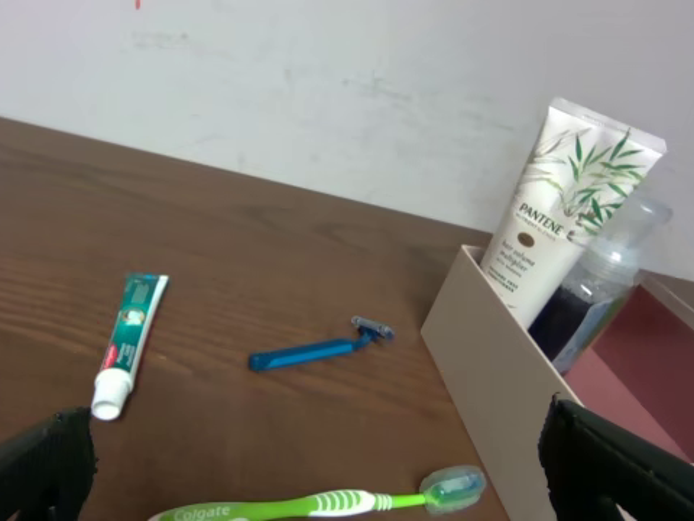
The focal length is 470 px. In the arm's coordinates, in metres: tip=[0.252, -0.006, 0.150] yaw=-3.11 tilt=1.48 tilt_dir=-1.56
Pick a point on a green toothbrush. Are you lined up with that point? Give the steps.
Green toothbrush: at (454, 485)
Going straight down, the gripper lands: below the image
Offset right in the image ≈ 0.128 m
Offset up in the image ≈ 0.099 m
Image right, in the arm's axes = (cos(yaw), sin(yaw)) = (cos(-3.11), sin(-3.11)) = (-1.000, -0.032)
Image up, in the arm's axes = (-sin(yaw), cos(yaw)) = (0.032, -1.000)
Move = offset right * image right + offset up * image up = 0.128 * (-1.000, -0.032) + 0.099 * (0.032, -1.000) = (-0.125, -0.103) m
Goal = tip + move = (0.252, -0.006) + (-0.125, -0.103) = (0.127, -0.109) m
Length of the move = sqrt((-0.125)^2 + (-0.103)^2) = 0.162 m
Lined up (within 0.02 m)? 0.162 >= 0.02, so no
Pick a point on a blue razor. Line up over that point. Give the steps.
Blue razor: at (268, 361)
Going straight down, the gripper lands: below the image
Offset right in the image ≈ 0.014 m
Offset up in the image ≈ 0.183 m
Image right, in the arm's axes = (cos(yaw), sin(yaw)) = (cos(-3.11), sin(-3.11)) = (-1.000, -0.032)
Image up, in the arm's axes = (-sin(yaw), cos(yaw)) = (0.032, -1.000)
Move = offset right * image right + offset up * image up = 0.014 * (-1.000, -0.032) + 0.183 * (0.032, -1.000) = (-0.008, -0.183) m
Goal = tip + move = (0.252, -0.006) + (-0.008, -0.183) = (0.244, -0.189) m
Length of the move = sqrt((-0.008)^2 + (-0.183)^2) = 0.183 m
Lined up already (within 0.02 m)? 0.183 >= 0.02, so no
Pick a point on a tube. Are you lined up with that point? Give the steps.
Tube: at (592, 159)
Going straight down, the gripper lands: below the image
Offset right in the image ≈ 0.170 m
Offset up in the image ≈ 0.210 m
Image right, in the arm's axes = (cos(yaw), sin(yaw)) = (cos(-3.11), sin(-3.11)) = (-1.000, -0.032)
Image up, in the arm's axes = (-sin(yaw), cos(yaw)) = (0.032, -1.000)
Move = offset right * image right + offset up * image up = 0.170 * (-1.000, -0.032) + 0.210 * (0.032, -1.000) = (-0.163, -0.215) m
Goal = tip + move = (0.252, -0.006) + (-0.163, -0.215) = (0.089, -0.221) m
Length of the move = sqrt((-0.163)^2 + (-0.215)^2) = 0.270 m
Lined up (within 0.02 m)? 0.270 >= 0.02, so no
